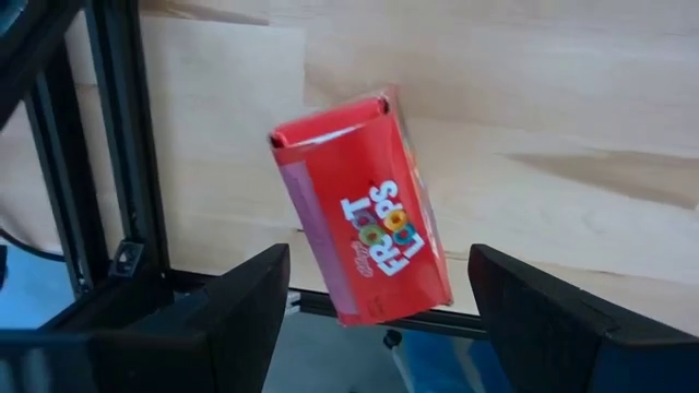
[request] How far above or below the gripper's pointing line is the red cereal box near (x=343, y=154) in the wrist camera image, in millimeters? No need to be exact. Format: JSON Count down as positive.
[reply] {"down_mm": -32}
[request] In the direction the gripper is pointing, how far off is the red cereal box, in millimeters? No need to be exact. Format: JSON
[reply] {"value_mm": 6}
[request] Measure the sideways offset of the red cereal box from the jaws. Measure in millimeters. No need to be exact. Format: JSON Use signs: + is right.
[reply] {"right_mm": -13}
